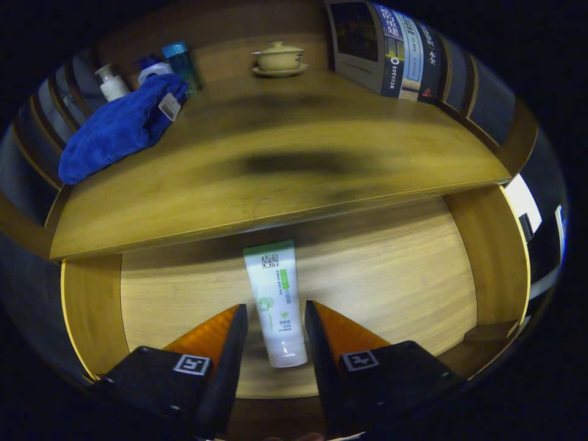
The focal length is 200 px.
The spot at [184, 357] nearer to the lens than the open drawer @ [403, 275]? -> yes
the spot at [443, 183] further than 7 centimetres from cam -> yes
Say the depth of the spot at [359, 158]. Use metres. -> 0.135 metres
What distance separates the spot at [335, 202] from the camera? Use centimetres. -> 11.8 centimetres
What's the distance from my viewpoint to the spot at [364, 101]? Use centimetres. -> 19.0 centimetres
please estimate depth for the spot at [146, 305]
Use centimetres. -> 19.5 centimetres
